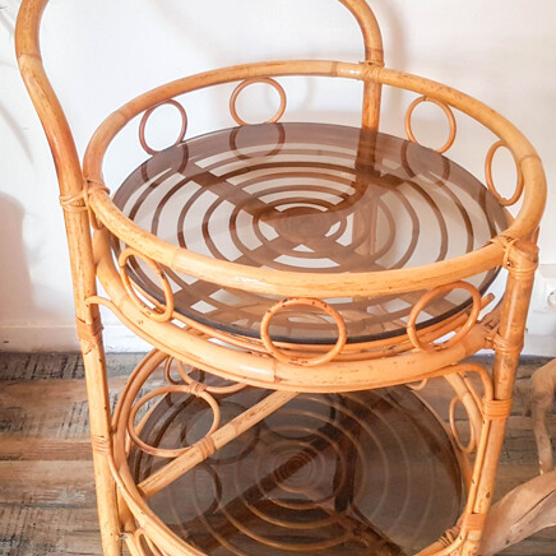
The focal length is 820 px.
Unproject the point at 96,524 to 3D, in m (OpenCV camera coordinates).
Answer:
(-0.28, 0.38, 1.29)

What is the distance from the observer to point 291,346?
0.82 metres

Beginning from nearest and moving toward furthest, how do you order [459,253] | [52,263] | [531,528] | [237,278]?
[237,278] < [459,253] < [531,528] < [52,263]

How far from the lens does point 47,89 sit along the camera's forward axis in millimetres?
860

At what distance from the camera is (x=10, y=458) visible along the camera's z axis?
1.38 meters

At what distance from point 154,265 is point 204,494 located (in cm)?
45

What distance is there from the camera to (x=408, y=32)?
122 cm

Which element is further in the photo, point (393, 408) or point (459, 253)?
point (393, 408)

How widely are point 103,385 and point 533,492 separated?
1.90 ft

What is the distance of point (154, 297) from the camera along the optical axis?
2.88 ft

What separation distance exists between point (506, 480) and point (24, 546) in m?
0.76

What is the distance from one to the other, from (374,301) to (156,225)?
0.88 ft

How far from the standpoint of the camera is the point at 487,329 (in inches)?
34.9

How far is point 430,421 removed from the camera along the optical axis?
1249 mm

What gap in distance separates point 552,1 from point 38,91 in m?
0.78

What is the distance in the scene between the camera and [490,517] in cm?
114

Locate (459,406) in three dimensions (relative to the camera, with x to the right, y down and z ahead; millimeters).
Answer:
(316, 221, 1459)

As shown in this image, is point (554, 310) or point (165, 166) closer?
point (165, 166)

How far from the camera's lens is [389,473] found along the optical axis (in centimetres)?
118

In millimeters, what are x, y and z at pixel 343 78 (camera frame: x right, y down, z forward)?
(96, -293, 1184)

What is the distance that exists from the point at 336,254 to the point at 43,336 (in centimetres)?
81

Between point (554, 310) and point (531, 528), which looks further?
point (554, 310)

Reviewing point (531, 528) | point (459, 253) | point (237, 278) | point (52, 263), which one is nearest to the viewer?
point (237, 278)
